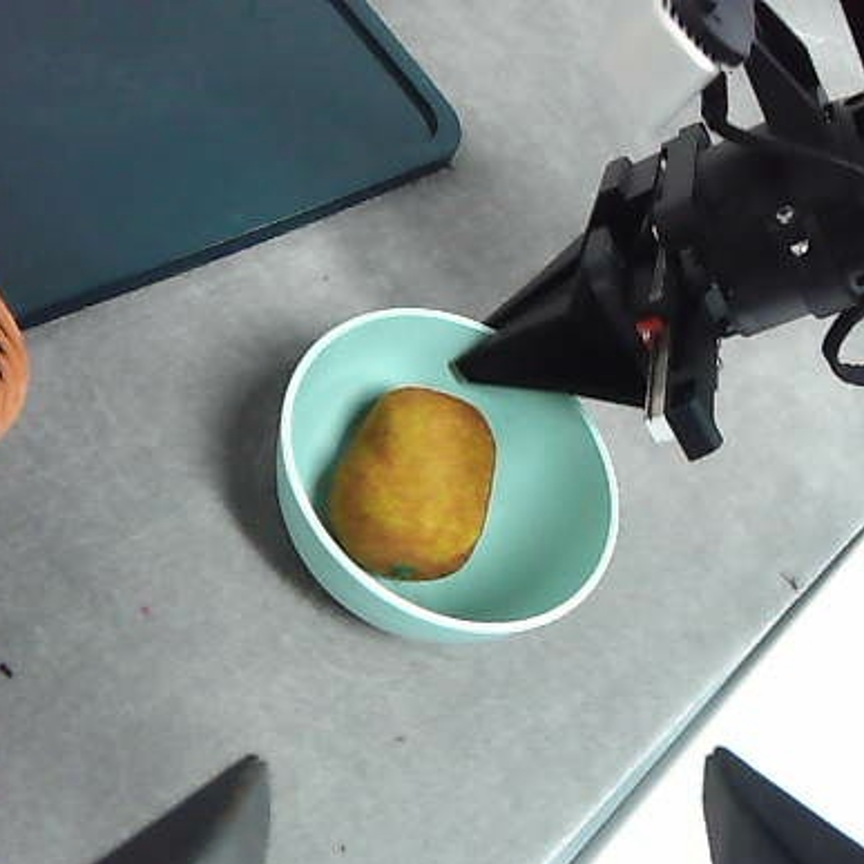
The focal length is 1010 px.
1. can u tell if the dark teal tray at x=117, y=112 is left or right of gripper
left
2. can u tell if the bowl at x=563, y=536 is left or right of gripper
right
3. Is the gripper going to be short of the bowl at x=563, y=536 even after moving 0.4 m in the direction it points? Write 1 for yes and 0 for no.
0
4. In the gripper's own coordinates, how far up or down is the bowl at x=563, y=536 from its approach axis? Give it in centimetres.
down: 5.7 cm
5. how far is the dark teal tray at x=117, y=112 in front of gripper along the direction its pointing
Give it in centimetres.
approximately 32.2 cm
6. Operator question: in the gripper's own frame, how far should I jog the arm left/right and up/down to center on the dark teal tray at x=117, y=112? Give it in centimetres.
left: 14.5 cm, up: 8.7 cm
